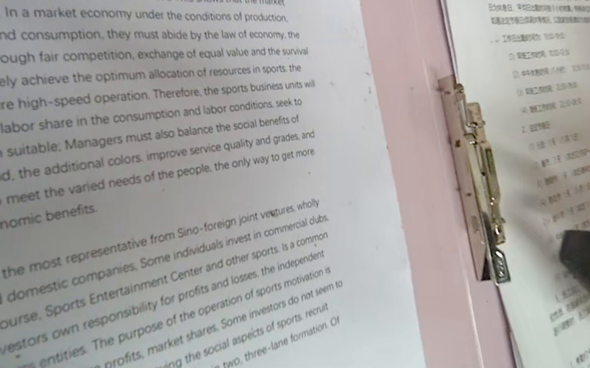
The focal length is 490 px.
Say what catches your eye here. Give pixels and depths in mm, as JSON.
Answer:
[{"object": "silver clip", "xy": [476, 179], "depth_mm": 240}]

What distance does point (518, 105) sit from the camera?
267mm

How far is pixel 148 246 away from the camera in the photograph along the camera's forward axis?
0.560ft

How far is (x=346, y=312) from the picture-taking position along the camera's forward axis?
0.20 m

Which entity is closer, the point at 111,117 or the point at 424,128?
the point at 111,117

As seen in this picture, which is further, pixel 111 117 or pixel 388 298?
pixel 388 298

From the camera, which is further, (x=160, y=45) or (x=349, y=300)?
(x=349, y=300)

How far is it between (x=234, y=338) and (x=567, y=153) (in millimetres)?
223

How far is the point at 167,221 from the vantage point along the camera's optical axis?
17.4 cm

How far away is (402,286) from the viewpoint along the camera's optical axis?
219mm

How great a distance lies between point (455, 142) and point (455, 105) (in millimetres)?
17

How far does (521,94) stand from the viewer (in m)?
0.27

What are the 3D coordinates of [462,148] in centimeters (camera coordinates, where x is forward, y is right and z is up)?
(23.7, 8.3, 1.7)

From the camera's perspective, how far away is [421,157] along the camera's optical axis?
0.23 meters

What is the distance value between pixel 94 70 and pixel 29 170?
3.5 cm

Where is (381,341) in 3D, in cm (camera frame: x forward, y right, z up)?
(21.1, 3.7, -6.1)

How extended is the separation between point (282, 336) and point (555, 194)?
18.3cm

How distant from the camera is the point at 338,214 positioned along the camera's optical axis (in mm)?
205
